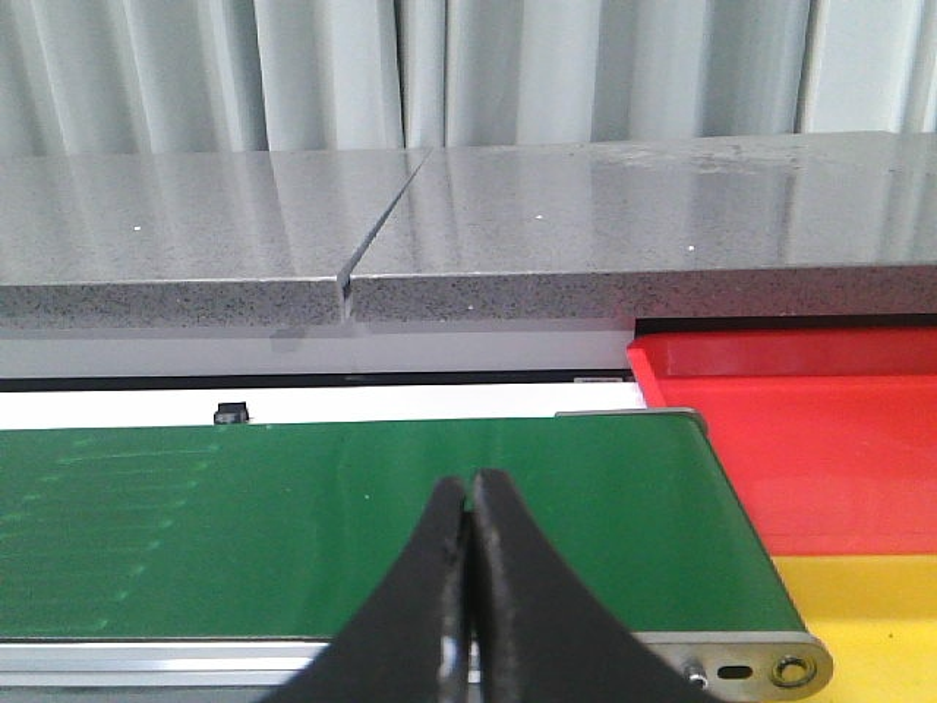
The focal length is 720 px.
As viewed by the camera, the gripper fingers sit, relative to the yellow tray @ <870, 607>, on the left.
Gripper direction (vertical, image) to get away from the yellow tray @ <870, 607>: up.
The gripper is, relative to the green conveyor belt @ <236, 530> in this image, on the right.
